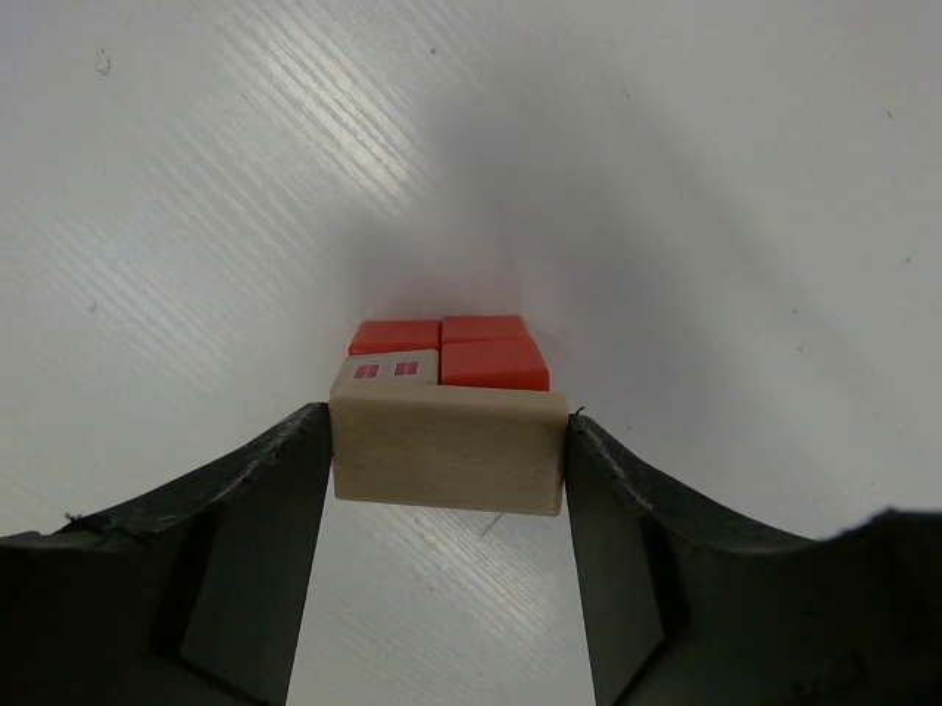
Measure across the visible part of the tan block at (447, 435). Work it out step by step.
Actual span ≈ 3.1 cm
Opposite edges: (443, 507), (450, 388)
Span in the image = √((450 - 443)² + (507 - 388)²) = 119 px
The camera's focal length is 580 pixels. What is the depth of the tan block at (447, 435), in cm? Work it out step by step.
Distance = focal length × actual span / span in the image = 580 × 3.1 / 119 = 15.1 cm
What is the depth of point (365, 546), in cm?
24.5
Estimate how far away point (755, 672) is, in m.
0.056
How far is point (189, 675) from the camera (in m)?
0.077
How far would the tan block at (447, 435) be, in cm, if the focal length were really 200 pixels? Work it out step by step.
Distance = focal length × actual span / span in the image = 200 × 3.1 / 119 = 5.2 cm
